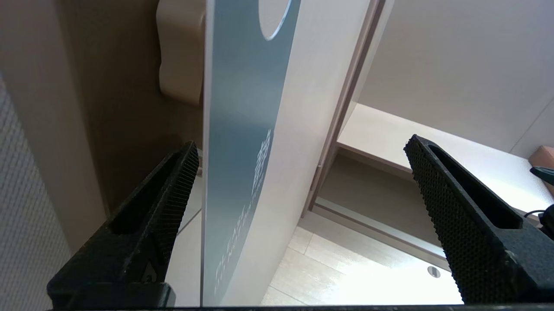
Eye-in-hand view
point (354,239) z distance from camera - 121.6 cm.
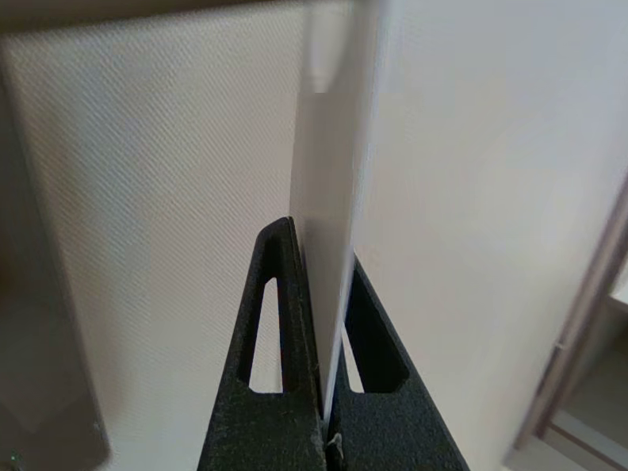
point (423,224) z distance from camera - 40.1 cm.
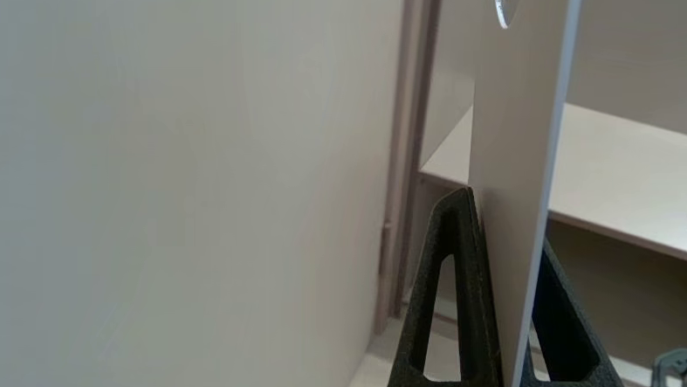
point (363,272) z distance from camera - 101.0 cm.
